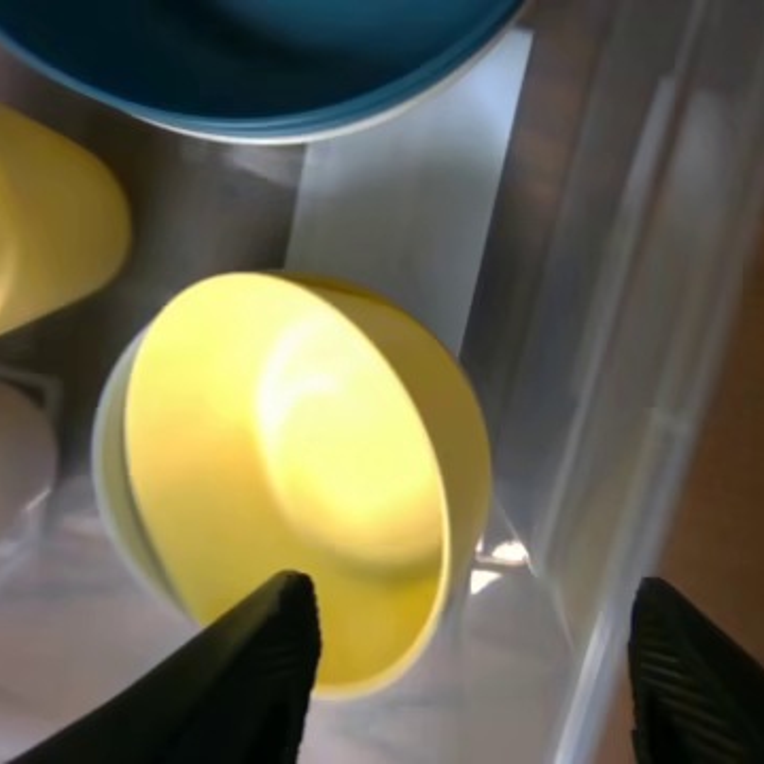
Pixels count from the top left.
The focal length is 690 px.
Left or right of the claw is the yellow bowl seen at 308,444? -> Left.
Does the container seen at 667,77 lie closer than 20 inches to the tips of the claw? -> Yes.
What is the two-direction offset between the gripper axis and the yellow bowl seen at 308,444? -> Left: 6 centimeters; down: 5 centimeters.
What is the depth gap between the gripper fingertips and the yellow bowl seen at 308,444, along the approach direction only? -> 14 centimeters.
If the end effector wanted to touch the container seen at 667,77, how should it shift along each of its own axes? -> Right: 7 centimeters; up: 7 centimeters; forward: 21 centimeters.
